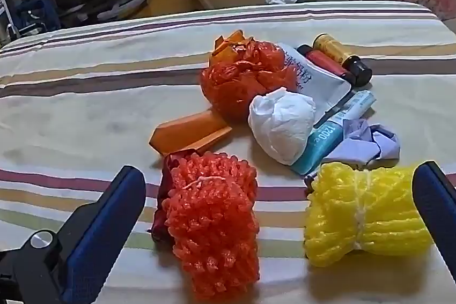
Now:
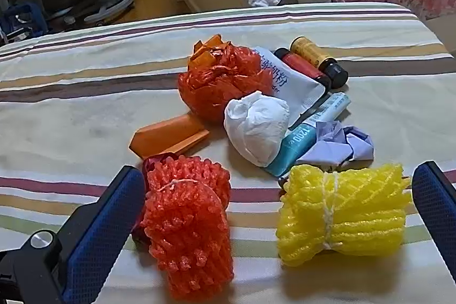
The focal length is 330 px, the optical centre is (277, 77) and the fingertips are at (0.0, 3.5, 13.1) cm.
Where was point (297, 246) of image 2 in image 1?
[327, 246]
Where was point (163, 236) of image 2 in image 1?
[189, 235]
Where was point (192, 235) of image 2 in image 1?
[220, 234]
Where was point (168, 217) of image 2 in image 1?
[195, 216]
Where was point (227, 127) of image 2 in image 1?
[252, 123]
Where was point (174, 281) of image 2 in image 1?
[198, 282]
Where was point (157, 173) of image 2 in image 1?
[182, 170]
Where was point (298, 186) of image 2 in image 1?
[329, 184]
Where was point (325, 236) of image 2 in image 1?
[356, 236]
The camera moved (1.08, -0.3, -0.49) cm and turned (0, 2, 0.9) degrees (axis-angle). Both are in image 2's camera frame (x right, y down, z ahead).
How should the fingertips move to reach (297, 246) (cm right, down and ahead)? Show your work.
In image 1: (327, 246)
Lens distortion: too large to triangulate
Depth by eye: about 15.1 cm
Right of the camera: about 1.0 cm
Down from the camera: about 8.5 cm
From the fingertips = (right, down, depth) - fingertips = (1.0, 8.5, 15.1) - (0.0, 3.5, 13.1) = (1.0, 5.0, 2.0) cm
Between the fingers? no
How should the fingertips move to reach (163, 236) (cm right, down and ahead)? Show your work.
In image 1: (189, 235)
Lens distortion: too large to triangulate
Depth by eye: about 13.8 cm
Right of the camera: about -5.5 cm
Down from the camera: about 7.6 cm
From the fingertips = (right, down, depth) - fingertips = (-5.5, 7.6, 13.8) - (0.0, 3.5, 13.1) = (-5.5, 4.1, 0.7) cm
Between the fingers? no
